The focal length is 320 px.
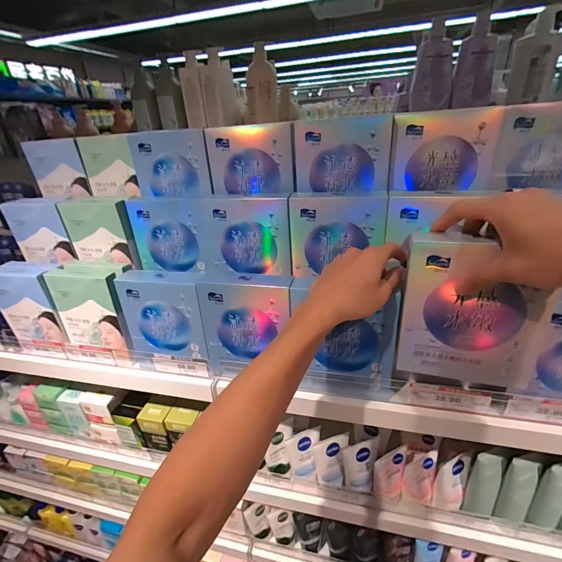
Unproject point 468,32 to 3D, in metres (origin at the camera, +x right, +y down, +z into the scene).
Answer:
(0.438, -0.579, 0.736)

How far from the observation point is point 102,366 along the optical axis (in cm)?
60.1

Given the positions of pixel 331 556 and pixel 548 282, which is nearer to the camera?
pixel 548 282

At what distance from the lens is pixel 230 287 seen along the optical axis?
0.453m

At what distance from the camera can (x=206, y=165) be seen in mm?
531

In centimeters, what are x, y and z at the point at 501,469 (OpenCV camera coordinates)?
(35.2, 30.1, 50.5)

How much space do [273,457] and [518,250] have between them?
54.5 cm

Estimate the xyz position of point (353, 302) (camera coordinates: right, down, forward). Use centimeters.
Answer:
(8.0, 2.4, 34.8)

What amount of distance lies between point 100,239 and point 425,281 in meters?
0.532

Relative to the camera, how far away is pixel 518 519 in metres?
0.526

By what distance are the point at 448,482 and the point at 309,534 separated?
1.267 ft

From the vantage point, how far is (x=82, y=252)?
592 millimetres

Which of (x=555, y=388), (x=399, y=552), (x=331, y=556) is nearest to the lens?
(x=555, y=388)

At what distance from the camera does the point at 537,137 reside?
43.5 cm

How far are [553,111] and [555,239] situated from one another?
295 mm

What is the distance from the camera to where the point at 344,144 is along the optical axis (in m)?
0.465

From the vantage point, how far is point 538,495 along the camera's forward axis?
1.655 ft

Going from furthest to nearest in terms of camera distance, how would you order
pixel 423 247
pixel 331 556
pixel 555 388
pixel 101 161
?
1. pixel 331 556
2. pixel 101 161
3. pixel 555 388
4. pixel 423 247

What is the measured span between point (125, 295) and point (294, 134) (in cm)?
36.2

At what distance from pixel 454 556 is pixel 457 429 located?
0.409 m

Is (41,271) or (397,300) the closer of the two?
(397,300)

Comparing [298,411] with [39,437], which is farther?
[39,437]

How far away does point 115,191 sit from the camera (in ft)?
2.030
